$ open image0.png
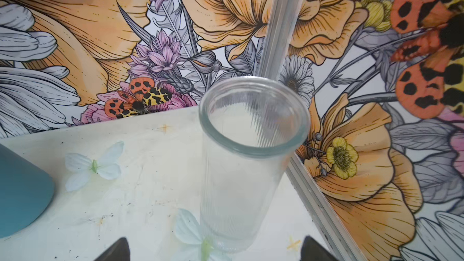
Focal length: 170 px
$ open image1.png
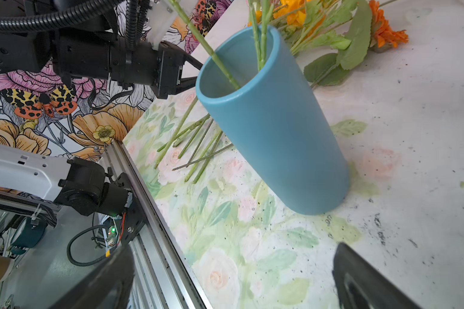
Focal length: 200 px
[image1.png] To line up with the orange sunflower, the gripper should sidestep right.
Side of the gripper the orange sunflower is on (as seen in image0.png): right
